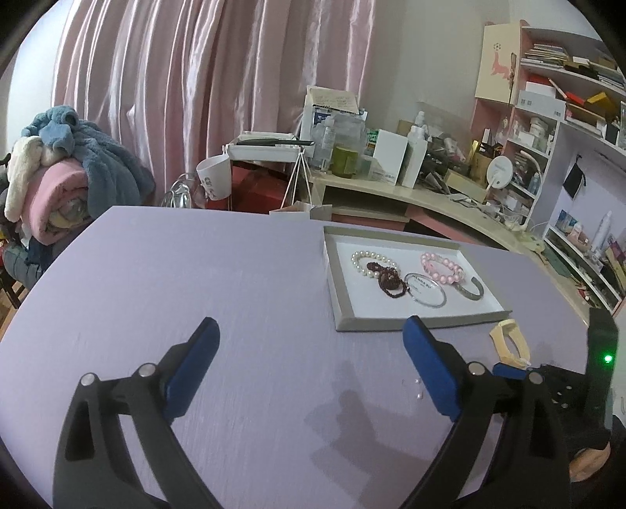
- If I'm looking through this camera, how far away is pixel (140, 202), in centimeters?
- 84.7 cm.
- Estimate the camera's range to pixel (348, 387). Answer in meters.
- 0.201 m.
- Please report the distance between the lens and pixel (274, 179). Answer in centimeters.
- 80.8 cm.
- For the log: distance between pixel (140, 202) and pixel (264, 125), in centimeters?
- 63.9 cm.
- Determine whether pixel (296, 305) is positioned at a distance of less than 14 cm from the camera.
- No.
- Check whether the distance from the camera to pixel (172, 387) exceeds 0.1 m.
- No.
